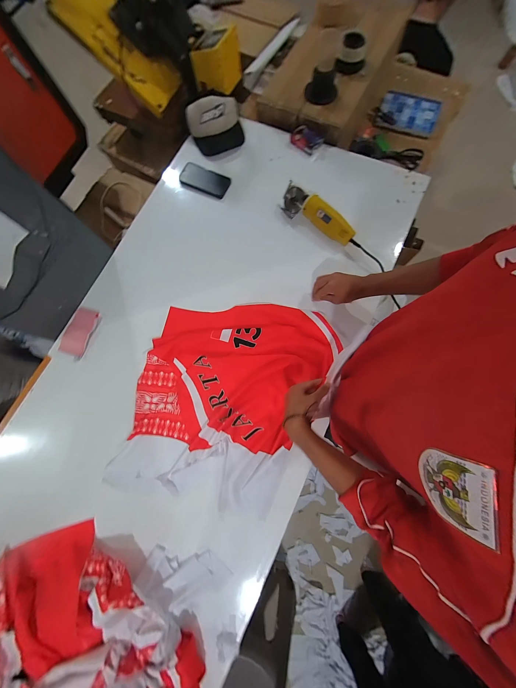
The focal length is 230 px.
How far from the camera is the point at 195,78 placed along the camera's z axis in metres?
0.819

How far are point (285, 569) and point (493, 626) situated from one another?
1361mm

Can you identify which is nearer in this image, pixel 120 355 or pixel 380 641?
pixel 120 355

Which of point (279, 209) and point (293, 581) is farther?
point (293, 581)

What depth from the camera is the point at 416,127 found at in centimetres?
83.4

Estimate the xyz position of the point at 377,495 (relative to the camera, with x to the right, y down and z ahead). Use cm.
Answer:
(18.7, 23.8, 36.6)

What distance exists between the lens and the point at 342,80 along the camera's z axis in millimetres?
731

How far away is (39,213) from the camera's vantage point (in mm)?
517

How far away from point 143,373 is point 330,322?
0.534 meters

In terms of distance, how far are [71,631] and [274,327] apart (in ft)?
2.543

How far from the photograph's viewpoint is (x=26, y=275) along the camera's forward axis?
0.548m

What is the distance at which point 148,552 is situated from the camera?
1.802 feet

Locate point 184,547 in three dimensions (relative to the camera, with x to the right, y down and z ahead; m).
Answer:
(-0.174, 0.484, 0.556)

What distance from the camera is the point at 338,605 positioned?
116.5 centimetres

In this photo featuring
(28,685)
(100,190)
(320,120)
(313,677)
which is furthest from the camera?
(313,677)

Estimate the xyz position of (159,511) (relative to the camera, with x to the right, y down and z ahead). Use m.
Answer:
(-0.238, 0.408, 0.569)

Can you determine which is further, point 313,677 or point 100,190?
point 313,677

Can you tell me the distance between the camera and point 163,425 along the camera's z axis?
61.9 cm

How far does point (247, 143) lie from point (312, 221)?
382 millimetres

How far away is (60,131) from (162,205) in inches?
17.89

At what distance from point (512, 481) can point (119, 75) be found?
4.741ft

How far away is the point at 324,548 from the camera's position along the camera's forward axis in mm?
1226

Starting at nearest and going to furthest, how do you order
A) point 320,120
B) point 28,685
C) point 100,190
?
1. point 28,685
2. point 320,120
3. point 100,190
